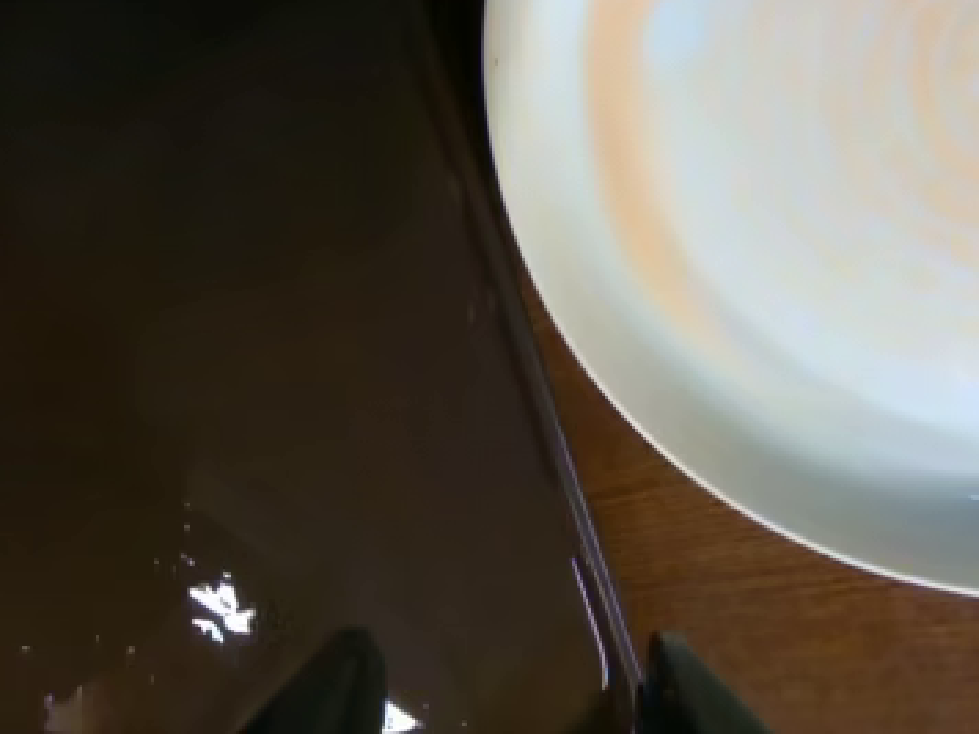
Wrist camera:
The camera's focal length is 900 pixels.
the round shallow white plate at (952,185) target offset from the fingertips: 8.5 centimetres right, 2.9 centimetres up, 9.5 centimetres forward
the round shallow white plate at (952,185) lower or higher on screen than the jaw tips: higher
